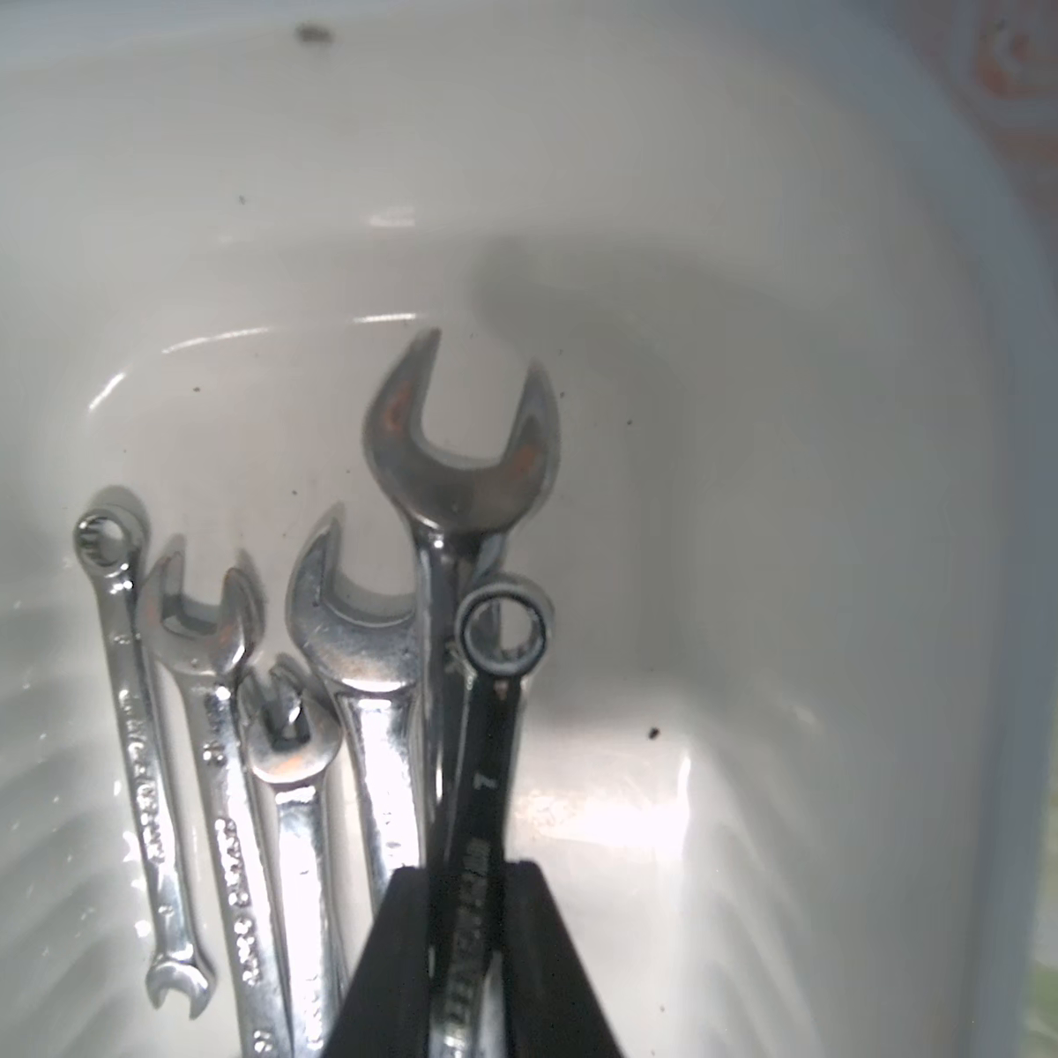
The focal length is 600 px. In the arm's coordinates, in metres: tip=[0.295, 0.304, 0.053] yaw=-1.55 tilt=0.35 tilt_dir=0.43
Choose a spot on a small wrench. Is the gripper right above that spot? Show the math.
Small wrench: pixel (470, 879)
Where the gripper would land: (453, 884)
Gap right in the image ~ 0.003 m
Gap up in the image ~ 0.004 m
Image right, in the arm's axes = (cos(yaw), sin(yaw)) = (cos(-1.55), sin(-1.55)) = (0.021, -1.000)
Image up, in the arm's axes = (-sin(yaw), cos(yaw)) = (1.000, 0.021)
Move = gap right * image right + gap up * image up = 0.003 * (0.021, -1.000) + 0.004 * (1.000, 0.021) = (0.004, -0.003) m
New position = tip + move = (0.295, 0.304) + (0.004, -0.003) = (0.299, 0.301) m
Length of the move = sqrt(0.004**2 + (-0.003)**2) = 0.005 m
Lined up (within 0.02 m)? 0.005 < 0.02, so yes
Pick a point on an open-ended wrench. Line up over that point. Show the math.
Open-ended wrench: pixel (294, 736)
Where the gripper would land: (453, 884)
Gap right in the image ~ -0.041 m
Gap up in the image ~ 0.004 m
Image right, in the arm's axes = (cos(yaw), sin(yaw)) = (cos(-1.55), sin(-1.55)) = (0.021, -1.000)
Image up, in the arm's axes = (-sin(yaw), cos(yaw)) = (1.000, 0.021)
Move = gap right * image right + gap up * image up = -0.041 * (0.021, -1.000) + 0.004 * (1.000, 0.021) = (0.003, 0.041) m
New position = tip + move = (0.295, 0.304) + (0.003, 0.041) = (0.298, 0.345) m
Length of the move = sqrt(0.003**2 + 0.041**2) = 0.041 m
Already lined up (within 0.02 m)? 0.041 >= 0.02, so no
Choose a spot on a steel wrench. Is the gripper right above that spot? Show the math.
Steel wrench: pixel (458, 541)
Where the gripper would land: (453, 884)
Gap right in the image ~ -0.003 m
Gap up in the image ~ 0.048 m
Image right, in the arm's axes = (cos(yaw), sin(yaw)) = (cos(-1.55), sin(-1.55)) = (0.021, -1.000)
Image up, in the arm's axes = (-sin(yaw), cos(yaw)) = (1.000, 0.021)
Move = gap right * image right + gap up * image up = -0.003 * (0.021, -1.000) + 0.048 * (1.000, 0.021) = (0.048, 0.004) m
New position = tip + move = (0.295, 0.304) + (0.048, 0.004) = (0.343, 0.308) m
Length of the move = sqrt(0.048**2 + 0.004**2) = 0.048 m
Lined up (within 0.02 m)? 0.048 >= 0.02, so no
